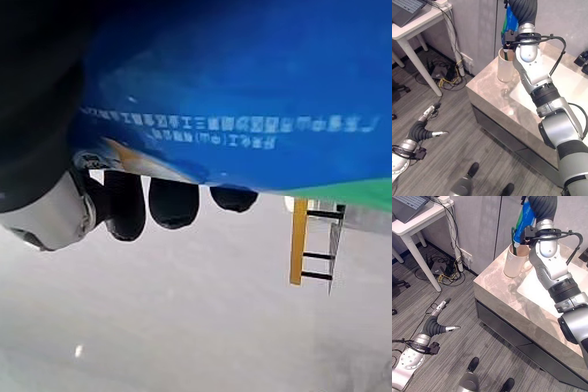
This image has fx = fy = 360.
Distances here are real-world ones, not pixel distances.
direct distance pixel 382,0–pixel 308,63: 1.2 cm
pixel 128,19 depth value: 7.1 cm
pixel 382,0 z-depth: 5.7 cm
